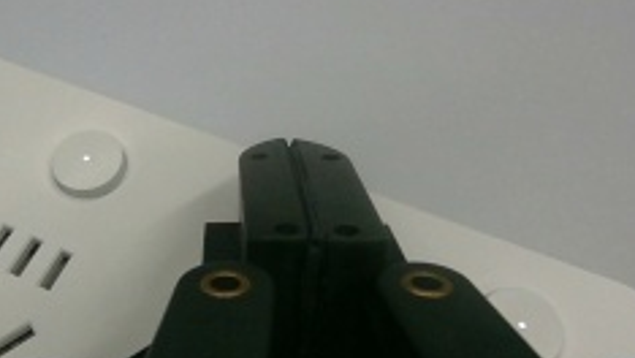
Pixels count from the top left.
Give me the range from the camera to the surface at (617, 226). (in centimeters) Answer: Close to 15.5 centimeters.
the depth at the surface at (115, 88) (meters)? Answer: About 0.165 meters from the camera.
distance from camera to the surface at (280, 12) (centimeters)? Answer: Looks like 18.8 centimeters.
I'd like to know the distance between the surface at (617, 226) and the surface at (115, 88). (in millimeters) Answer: Roughly 137 millimeters.
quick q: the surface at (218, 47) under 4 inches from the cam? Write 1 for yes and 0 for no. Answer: 0
